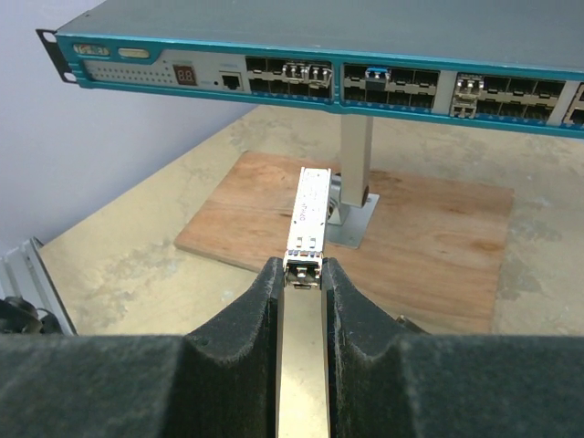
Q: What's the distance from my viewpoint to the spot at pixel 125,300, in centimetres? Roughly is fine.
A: 56cm
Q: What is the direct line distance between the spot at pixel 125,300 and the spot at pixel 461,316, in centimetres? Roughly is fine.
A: 44cm
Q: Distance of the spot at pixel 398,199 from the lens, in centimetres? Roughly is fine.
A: 55cm
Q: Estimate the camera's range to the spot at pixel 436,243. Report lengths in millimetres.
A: 490mm
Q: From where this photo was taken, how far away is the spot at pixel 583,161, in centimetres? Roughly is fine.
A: 54cm
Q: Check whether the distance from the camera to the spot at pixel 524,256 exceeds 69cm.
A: no
